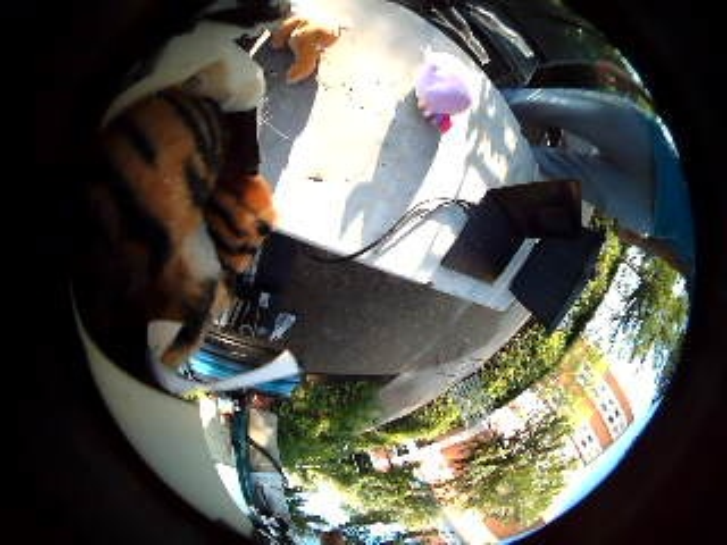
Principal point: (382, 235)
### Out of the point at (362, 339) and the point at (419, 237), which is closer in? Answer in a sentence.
The point at (419, 237) is closest.

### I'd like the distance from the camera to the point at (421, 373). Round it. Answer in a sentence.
The point at (421, 373) sits about 214 centimetres away.

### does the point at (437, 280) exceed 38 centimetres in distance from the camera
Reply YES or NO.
YES

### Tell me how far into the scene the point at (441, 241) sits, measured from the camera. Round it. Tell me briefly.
About 45 centimetres from the camera.

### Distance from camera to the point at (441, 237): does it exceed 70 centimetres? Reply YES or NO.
NO

